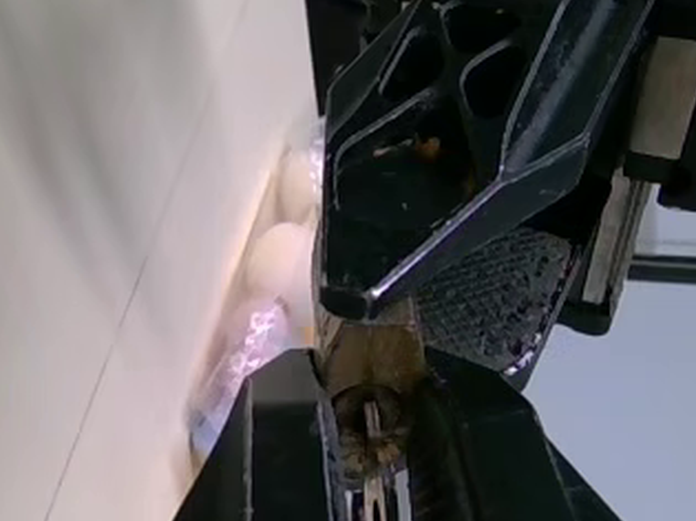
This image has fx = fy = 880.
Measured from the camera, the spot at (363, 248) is 3.5 inches away.
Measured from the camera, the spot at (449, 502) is 2.8 inches away.
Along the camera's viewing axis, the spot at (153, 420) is 14.9 inches out.
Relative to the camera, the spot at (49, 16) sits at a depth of 10.9 inches.
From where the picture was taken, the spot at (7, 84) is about 9.8 inches away.
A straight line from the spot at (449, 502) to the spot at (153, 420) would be 12.8 inches long.
